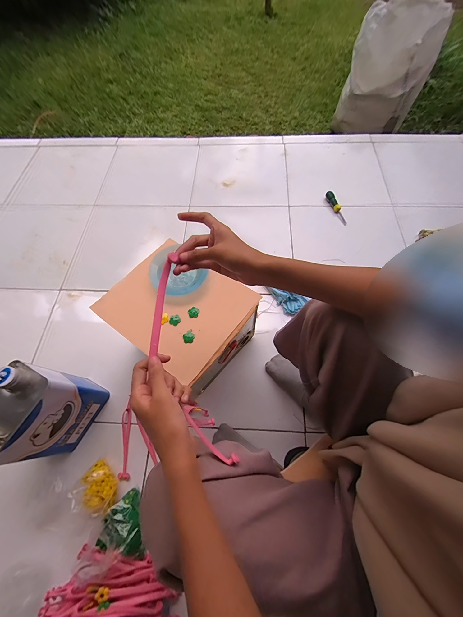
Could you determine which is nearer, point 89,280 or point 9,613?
point 9,613

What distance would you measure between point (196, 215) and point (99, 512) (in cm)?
64.7

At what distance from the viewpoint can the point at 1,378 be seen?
440 millimetres

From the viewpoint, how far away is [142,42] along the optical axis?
76.33 inches

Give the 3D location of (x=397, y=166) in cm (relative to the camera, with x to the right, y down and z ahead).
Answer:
(74.9, -64.0, 109.4)

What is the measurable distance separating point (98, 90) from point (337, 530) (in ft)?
8.126

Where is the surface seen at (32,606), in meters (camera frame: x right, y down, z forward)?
(-0.410, 0.613, 0.499)

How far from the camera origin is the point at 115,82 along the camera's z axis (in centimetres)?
171.5

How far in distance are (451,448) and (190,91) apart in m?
2.222

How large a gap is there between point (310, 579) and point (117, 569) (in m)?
0.436

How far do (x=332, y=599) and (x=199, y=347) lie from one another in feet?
1.231

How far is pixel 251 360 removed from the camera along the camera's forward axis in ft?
2.299

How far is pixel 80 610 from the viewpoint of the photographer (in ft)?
1.400

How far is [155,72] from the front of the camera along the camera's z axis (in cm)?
177.5

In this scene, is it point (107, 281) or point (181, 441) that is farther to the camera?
point (107, 281)

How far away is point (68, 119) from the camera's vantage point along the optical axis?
1.539m

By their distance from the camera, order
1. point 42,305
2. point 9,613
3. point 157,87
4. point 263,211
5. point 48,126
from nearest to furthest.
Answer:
point 9,613
point 42,305
point 263,211
point 48,126
point 157,87

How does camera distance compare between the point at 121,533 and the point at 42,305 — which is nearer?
the point at 121,533

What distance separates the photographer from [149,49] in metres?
1.909

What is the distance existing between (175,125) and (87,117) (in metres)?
0.573

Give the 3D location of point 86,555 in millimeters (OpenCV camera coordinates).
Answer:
(-307, 524, 515)

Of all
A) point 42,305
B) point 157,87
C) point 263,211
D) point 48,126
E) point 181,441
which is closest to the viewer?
point 181,441

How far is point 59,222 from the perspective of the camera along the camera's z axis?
941 mm
